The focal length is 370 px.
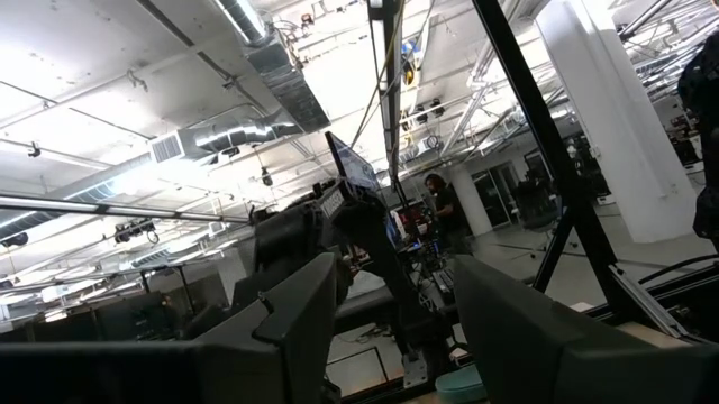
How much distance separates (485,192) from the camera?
529.3 centimetres

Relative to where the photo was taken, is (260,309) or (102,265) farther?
(102,265)

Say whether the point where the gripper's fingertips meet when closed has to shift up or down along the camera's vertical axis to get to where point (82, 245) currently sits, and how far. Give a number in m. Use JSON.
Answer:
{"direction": "down", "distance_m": 0.505}

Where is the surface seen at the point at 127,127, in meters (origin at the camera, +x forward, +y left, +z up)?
(3.483, 2.274, 0.761)

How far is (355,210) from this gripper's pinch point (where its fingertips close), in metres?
0.510

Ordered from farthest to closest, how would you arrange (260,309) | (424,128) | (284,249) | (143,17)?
(424,128)
(143,17)
(284,249)
(260,309)

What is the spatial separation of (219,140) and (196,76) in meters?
0.678

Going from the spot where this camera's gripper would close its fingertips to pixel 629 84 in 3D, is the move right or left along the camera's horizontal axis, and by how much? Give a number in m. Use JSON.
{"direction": "right", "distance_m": 2.394}

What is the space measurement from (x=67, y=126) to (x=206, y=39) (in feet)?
4.990

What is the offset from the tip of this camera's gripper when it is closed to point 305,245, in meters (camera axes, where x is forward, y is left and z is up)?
(0.242, 0.066, -0.019)

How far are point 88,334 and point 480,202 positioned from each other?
4946 millimetres

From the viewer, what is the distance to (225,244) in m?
5.293

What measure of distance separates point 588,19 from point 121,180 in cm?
487.3

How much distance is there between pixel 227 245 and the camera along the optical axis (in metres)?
5.289

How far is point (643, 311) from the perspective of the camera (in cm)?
69.8

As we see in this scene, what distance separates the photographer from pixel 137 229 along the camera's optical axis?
16.195 feet

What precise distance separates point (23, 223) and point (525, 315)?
5236mm

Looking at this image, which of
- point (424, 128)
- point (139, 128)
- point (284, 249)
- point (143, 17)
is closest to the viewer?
point (284, 249)

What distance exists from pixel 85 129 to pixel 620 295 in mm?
4067

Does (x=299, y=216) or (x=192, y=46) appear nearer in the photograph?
(x=299, y=216)

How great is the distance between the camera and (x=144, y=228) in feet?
16.258

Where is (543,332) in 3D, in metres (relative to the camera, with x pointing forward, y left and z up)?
(0.063, -0.031, -0.022)

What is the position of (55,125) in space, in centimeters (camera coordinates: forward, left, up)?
(309.1, 264.1, 69.6)

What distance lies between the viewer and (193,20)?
8.682 feet

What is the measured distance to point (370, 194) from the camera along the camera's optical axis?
0.612 meters

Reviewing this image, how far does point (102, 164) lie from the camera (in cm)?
386.1

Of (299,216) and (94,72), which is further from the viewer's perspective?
(94,72)
